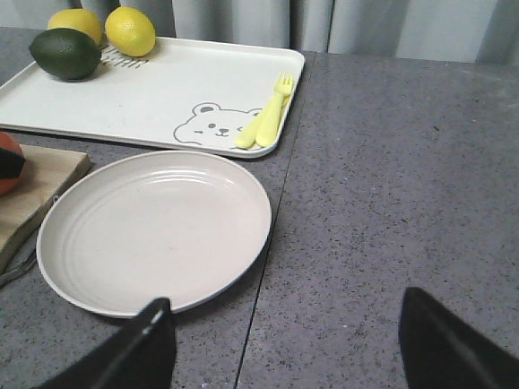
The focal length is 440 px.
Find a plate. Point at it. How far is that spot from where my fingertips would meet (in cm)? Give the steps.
Where the fingertips would meet: pixel (295, 325), depth ≈ 11.7 cm
Plate: pixel (152, 233), depth ≈ 41.2 cm
Forward = object depth - fingertip depth = 41.2 - 11.7 = 29.5 cm
Right of the fingertips ≈ -12.5 cm
Down from the fingertips ≈ -0.5 cm
Straight-line distance = √(forward² + right² + down²) = √(29.5² + (-12.5)² + (-0.5)²) = 32.0 cm
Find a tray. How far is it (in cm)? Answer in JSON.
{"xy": [134, 99], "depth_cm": 58.2}
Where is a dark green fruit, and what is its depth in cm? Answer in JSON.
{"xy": [64, 52], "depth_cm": 57.5}
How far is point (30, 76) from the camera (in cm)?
62.2
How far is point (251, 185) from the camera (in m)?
0.428
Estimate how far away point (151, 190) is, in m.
0.452
